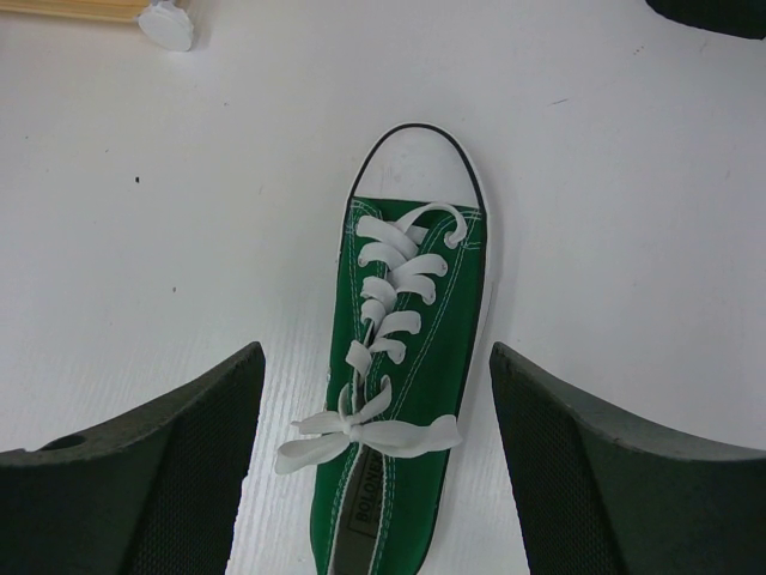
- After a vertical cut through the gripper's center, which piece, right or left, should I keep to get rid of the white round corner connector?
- right
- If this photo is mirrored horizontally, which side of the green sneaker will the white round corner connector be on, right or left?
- right
